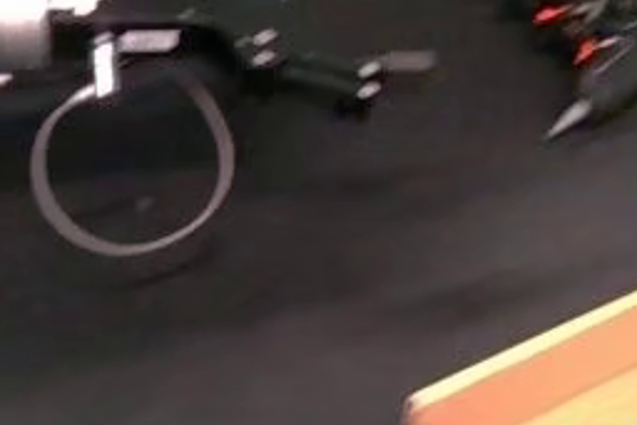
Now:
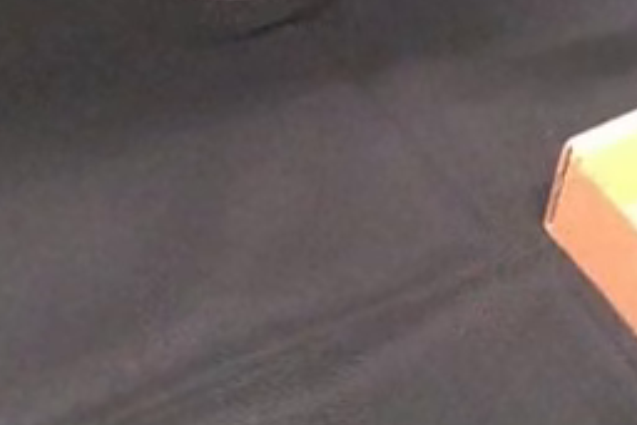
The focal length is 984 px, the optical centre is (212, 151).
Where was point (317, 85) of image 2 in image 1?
[204, 332]
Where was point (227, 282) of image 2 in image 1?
out of view
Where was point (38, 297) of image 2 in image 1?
out of view
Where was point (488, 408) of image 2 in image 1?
out of view
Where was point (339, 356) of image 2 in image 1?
out of view
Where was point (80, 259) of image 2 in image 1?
out of view
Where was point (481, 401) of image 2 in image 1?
out of view
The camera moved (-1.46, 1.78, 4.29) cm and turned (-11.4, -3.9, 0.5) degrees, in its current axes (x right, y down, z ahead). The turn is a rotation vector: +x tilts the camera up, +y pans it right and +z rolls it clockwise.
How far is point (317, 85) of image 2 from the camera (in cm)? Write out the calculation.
Match in image 1: (204, 332)
Lens distortion: small
With the camera's turn undone = (204, 332) rotated by (11.4, 3.9, -0.5) degrees = (272, 134)
Parallax in y = 134 − 85 = 49 px
Pixels from centre = 134 − 151 = -17 px
Depth = (focal length × move down − pixels from centre × move ahead) / parallax = (984 × 1.78 − (-17) × 4.29) / 49 = (1751.52 − (-72.93)) / 49 = 1824.45 / 49 = 37.2 cm
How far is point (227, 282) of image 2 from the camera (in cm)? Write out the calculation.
Match in image 1: out of view, so can't triangulate
Estimated depth ≈ 30.9 cm
